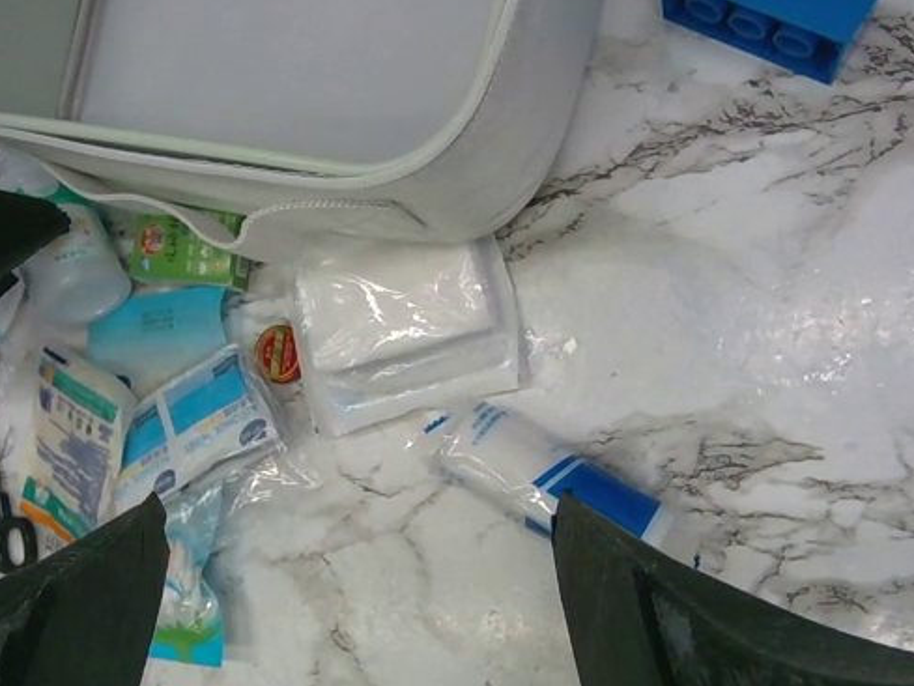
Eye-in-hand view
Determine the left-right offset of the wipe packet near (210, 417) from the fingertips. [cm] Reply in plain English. The sideways correction needed to align the end effector with the wipe packet near (210, 417) is 7.2 cm left.
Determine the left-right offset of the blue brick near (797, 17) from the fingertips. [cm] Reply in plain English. The sideways correction needed to align the end effector with the blue brick near (797, 17) is 13.2 cm right.
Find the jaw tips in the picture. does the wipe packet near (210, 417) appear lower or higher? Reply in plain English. The wipe packet near (210, 417) is higher in the picture.
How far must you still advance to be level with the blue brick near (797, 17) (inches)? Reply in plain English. The blue brick near (797, 17) lies ahead of the gripper tips, along the gripper axis, by 6.1 in.
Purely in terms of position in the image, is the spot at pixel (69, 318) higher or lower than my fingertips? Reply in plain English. In the image, the spot at pixel (69, 318) appears higher than the fingertips.
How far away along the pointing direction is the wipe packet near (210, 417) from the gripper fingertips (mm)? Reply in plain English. The forward offset of the wipe packet near (210, 417) from the gripper's fingertips along the tool axis is 132 mm.
